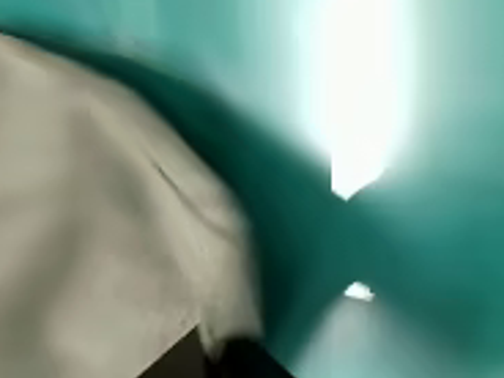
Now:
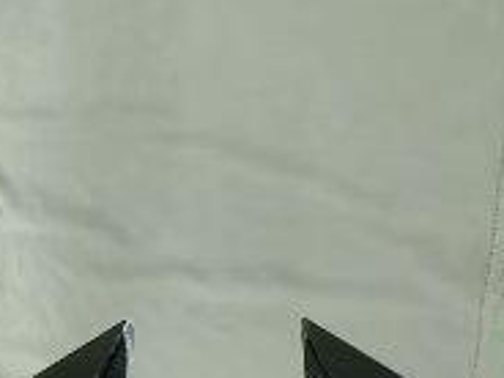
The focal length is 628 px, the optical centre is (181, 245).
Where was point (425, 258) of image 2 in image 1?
out of view
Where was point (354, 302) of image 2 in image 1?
out of view
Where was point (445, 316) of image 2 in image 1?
out of view
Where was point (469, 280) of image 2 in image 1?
out of view
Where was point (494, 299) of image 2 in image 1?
out of view
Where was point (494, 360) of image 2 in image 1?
out of view
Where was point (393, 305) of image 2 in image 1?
out of view
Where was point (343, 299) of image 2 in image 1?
out of view
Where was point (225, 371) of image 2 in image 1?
out of view
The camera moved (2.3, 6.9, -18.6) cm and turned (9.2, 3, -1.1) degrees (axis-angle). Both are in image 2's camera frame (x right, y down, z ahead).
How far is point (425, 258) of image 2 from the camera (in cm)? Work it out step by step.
Same point in image 1: out of view, so can't triangulate
Depth by eye ≈ 31.0 cm
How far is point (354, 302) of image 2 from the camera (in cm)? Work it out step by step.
Same point in image 1: out of view, so can't triangulate
Depth by eye ≈ 33.3 cm
